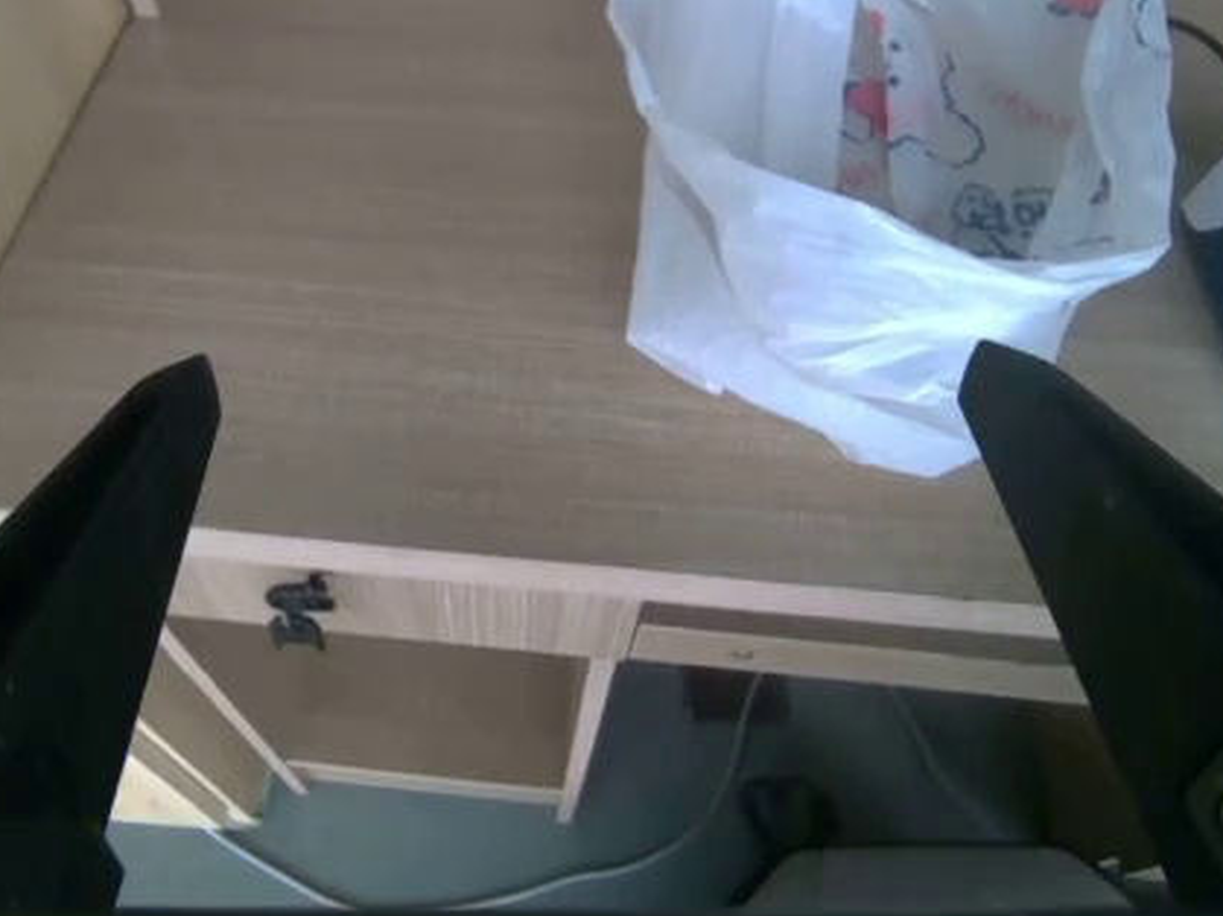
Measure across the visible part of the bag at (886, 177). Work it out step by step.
Real size: about 20.2 cm
Endpoints: (646, 177), (1169, 177)
Apparent size = 1169 - 646 = 523 px
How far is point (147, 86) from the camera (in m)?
0.521
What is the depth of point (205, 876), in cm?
95.3
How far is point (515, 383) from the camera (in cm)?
41.6
